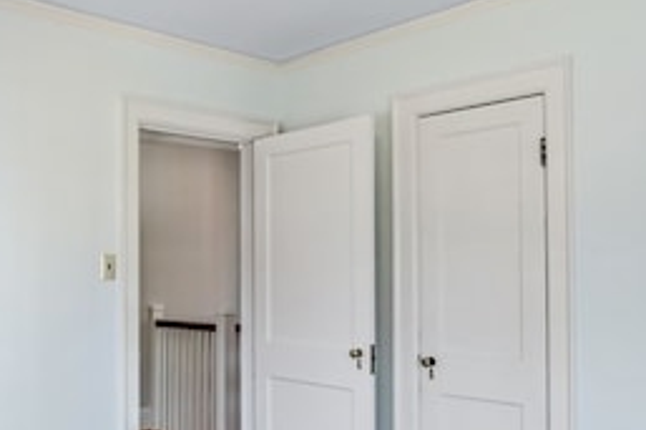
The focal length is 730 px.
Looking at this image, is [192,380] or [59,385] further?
[192,380]

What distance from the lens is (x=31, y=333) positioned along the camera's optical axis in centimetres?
310

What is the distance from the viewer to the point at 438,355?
3.58m

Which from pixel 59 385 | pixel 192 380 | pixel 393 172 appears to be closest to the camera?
pixel 59 385

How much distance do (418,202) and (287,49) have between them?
1.16 meters

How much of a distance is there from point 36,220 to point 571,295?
230 cm

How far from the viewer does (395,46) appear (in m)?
3.87

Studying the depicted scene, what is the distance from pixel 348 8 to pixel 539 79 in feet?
2.97

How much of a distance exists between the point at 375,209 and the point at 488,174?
24.0 inches

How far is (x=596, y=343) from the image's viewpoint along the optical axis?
10.2 feet

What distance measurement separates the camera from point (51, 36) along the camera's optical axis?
331cm

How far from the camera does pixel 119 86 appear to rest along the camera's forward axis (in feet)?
11.7

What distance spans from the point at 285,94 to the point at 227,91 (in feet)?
1.34

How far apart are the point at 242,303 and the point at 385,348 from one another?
92cm

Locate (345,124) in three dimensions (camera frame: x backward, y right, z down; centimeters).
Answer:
(-384, 8, -44)

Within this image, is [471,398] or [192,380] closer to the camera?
[471,398]

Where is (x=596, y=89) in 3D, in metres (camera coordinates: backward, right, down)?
(-3.22, 1.05, -0.48)

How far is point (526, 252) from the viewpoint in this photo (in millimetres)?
3349

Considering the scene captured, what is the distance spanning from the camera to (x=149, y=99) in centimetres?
369

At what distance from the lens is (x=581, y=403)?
3131 mm

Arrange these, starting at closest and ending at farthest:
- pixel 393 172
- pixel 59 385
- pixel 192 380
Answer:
pixel 59 385 → pixel 393 172 → pixel 192 380

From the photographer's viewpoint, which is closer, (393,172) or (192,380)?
(393,172)

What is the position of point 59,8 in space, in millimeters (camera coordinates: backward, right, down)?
(-3310, -1224, -946)
